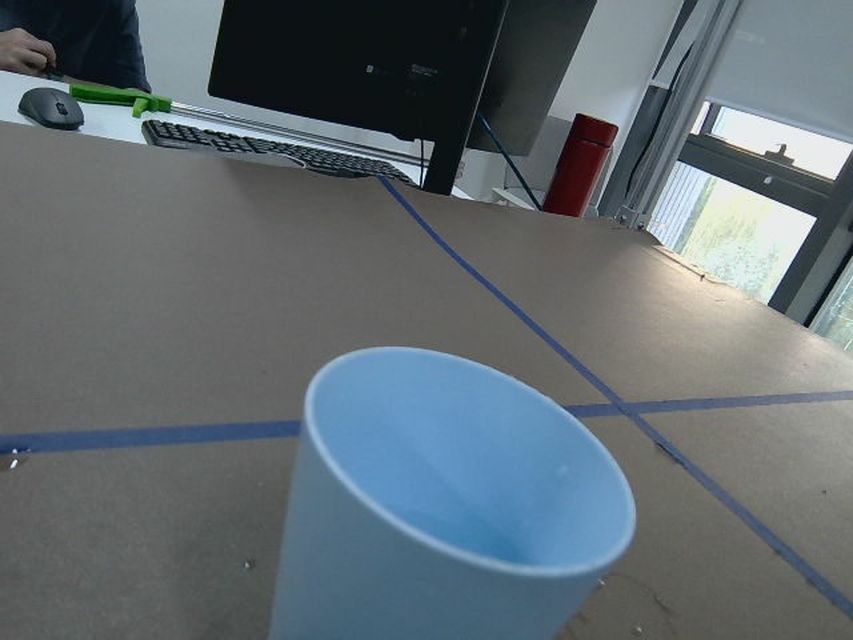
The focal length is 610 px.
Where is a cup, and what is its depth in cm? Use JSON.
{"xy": [457, 510], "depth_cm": 19.4}
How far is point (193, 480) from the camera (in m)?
0.22
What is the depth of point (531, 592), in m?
0.12
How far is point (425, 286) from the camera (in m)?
0.45
